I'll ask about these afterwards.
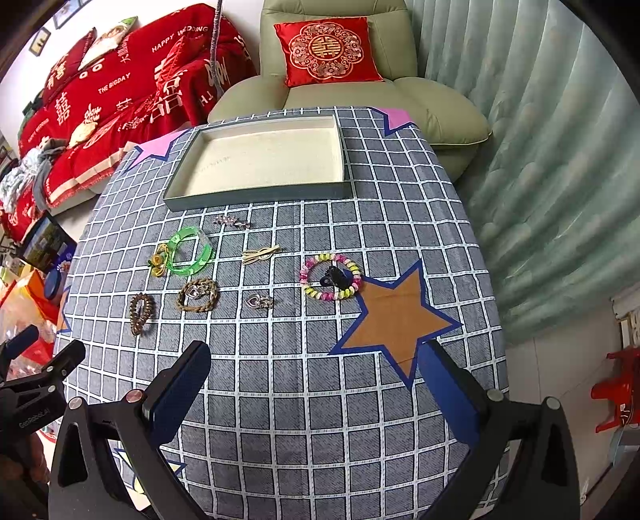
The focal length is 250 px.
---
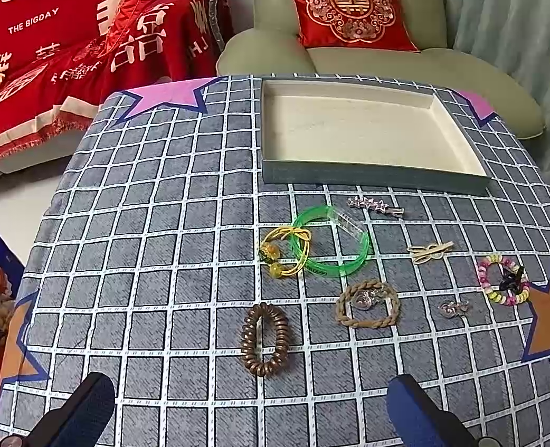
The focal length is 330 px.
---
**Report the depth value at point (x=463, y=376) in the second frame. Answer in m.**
0.228

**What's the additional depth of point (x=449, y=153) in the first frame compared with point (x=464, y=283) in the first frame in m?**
0.393

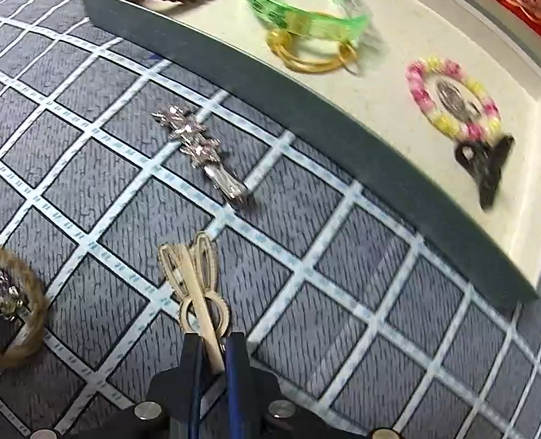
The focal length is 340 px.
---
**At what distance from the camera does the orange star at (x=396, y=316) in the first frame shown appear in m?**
0.269

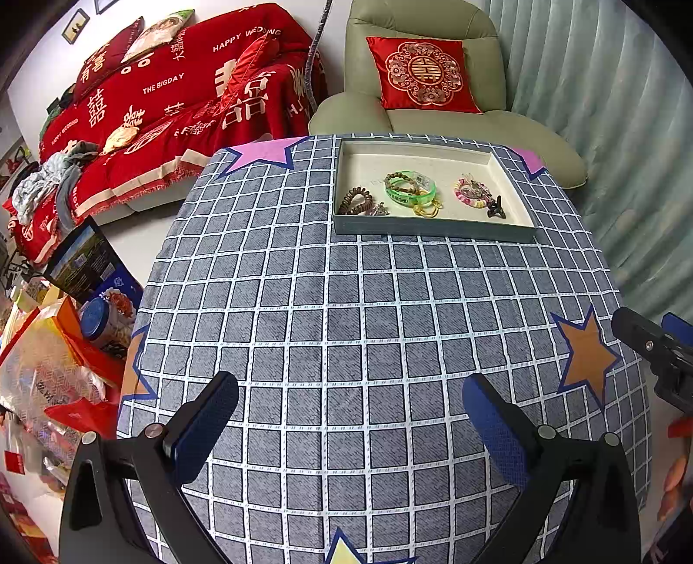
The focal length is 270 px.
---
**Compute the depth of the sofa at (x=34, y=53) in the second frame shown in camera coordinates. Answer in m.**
1.082

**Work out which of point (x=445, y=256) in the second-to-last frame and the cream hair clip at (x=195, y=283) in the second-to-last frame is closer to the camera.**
cream hair clip at (x=195, y=283) in the second-to-last frame

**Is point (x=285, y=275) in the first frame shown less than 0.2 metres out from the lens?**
no

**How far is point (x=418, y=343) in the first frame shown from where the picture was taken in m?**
0.254

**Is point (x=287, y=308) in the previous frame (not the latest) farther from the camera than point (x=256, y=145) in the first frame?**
no

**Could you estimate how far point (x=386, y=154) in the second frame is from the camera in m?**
0.399

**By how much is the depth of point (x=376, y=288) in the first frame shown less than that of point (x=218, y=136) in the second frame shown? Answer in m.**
0.139

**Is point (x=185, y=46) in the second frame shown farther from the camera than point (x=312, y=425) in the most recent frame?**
yes

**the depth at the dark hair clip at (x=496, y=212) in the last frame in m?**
0.344

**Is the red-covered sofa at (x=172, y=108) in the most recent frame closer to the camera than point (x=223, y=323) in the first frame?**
no

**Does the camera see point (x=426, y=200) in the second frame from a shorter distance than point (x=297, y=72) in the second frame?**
yes

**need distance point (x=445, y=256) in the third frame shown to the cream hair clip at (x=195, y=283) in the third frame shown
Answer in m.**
0.117

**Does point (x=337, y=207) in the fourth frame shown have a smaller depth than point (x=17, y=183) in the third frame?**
no

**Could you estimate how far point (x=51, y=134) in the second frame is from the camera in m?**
0.901

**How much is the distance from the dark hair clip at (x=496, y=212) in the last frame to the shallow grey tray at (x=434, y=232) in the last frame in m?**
0.119

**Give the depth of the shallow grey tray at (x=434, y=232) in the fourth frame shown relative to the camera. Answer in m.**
0.326

